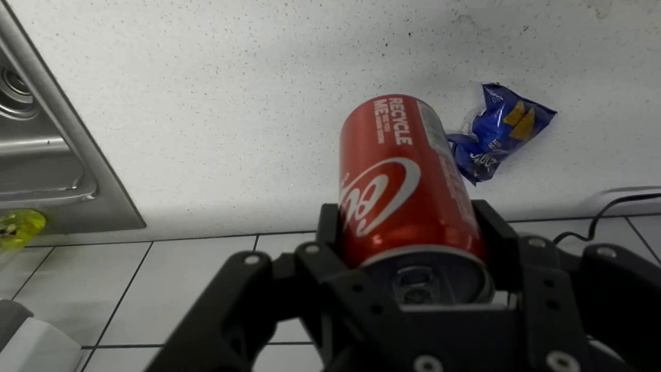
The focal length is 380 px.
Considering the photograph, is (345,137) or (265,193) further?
(265,193)

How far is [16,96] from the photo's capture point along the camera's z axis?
65.3 centimetres

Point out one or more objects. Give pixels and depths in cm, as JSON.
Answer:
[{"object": "red can", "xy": [400, 173], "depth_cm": 13.7}]

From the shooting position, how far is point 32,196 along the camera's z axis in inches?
25.53

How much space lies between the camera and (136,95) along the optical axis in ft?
1.672

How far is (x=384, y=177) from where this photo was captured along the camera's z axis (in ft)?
0.451

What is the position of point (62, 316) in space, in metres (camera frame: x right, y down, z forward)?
(-0.418, 0.201, 0.585)

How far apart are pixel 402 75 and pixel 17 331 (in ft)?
1.859

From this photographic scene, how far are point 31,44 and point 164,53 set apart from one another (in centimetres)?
17.4

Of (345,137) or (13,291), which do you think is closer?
(345,137)

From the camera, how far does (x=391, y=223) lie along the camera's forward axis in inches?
4.79

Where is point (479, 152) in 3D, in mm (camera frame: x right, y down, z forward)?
(173, -40, 446)

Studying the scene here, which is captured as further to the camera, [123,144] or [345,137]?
[123,144]

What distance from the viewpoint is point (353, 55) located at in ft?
1.481

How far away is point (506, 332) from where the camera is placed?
0.088 m

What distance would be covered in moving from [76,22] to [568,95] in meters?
0.601

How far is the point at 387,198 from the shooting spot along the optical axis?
0.130 meters

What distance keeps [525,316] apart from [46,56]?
604 millimetres
